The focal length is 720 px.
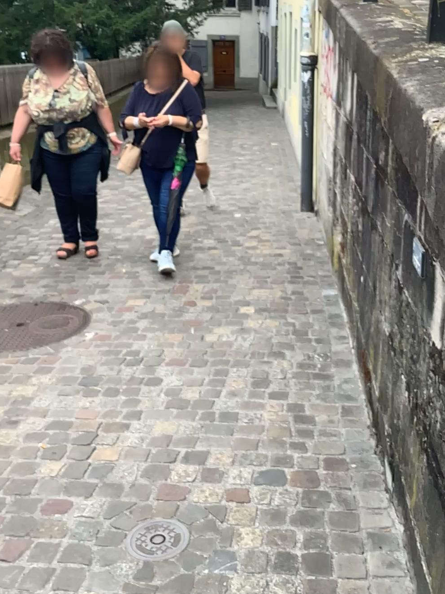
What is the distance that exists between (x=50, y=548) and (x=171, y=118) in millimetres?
2986

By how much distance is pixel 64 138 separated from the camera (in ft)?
15.6

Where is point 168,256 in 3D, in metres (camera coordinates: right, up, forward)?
(-0.35, 0.26, 4.64)

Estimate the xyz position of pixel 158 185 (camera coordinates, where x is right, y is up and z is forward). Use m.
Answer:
(-0.41, 0.72, 4.60)

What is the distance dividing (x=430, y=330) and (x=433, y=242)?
1.30 feet

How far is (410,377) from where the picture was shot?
181 cm

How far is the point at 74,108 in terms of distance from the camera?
466 cm

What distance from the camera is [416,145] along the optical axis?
136 centimetres

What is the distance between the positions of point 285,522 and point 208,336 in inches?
60.4

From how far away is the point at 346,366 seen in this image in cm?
330

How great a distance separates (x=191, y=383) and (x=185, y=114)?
2073 mm

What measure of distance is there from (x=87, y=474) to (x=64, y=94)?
294cm

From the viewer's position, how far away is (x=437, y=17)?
6.61ft

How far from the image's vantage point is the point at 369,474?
2.46 meters

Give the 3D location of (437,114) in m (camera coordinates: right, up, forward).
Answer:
(0.41, 0.35, 1.32)

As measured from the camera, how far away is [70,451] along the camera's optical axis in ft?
8.83

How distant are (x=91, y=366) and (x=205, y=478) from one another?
1087 millimetres

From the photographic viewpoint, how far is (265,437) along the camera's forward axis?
2725 mm
